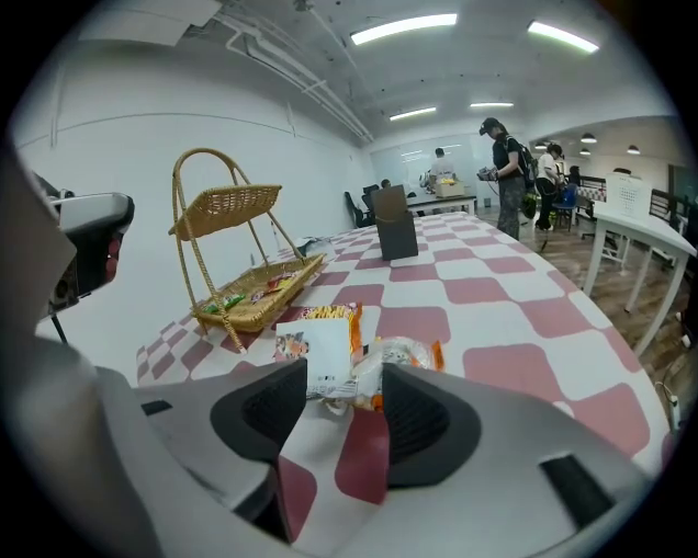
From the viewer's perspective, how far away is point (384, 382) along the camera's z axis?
0.306 feet

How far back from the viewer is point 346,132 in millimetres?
3506

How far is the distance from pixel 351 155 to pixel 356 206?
5.353 ft

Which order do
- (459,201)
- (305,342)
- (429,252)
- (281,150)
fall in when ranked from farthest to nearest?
(281,150)
(459,201)
(429,252)
(305,342)

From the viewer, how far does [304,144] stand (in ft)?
6.621

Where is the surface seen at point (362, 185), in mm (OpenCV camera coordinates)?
(379, -2571, 4193)

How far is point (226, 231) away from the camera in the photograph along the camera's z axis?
1.114 m

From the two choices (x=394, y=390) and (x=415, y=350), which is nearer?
(x=394, y=390)

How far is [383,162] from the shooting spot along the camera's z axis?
432.1 centimetres

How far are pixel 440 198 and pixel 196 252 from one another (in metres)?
1.728

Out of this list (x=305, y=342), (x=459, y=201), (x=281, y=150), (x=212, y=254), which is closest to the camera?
(x=305, y=342)

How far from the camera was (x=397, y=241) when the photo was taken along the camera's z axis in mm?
350

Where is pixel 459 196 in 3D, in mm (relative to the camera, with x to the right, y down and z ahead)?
(1009, -753, 1260)

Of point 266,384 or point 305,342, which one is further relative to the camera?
point 305,342

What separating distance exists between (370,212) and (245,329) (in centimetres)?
318.1

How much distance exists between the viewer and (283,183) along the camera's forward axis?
5.498ft

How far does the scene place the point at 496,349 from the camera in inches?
4.55

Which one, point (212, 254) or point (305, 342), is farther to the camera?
point (212, 254)

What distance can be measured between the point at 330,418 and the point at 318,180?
9.248 ft

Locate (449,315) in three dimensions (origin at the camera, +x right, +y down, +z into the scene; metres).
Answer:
(0.117, 0.042, 0.174)

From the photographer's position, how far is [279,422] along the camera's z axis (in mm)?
64

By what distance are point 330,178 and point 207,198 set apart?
3.070m

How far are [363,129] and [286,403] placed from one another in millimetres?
4962
